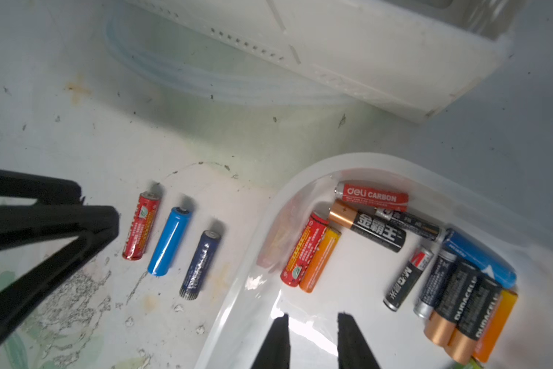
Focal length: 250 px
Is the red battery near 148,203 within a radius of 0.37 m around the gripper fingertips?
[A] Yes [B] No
A
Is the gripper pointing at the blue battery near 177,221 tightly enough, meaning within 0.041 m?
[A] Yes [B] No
B
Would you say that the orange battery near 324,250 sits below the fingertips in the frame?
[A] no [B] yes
A
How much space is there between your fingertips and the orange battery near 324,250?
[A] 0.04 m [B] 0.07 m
B
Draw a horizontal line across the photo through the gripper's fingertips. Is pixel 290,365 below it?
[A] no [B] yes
B
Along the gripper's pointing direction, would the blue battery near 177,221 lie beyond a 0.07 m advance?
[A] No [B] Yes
B
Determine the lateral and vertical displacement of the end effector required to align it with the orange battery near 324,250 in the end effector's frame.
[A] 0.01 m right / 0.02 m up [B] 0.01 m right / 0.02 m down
B
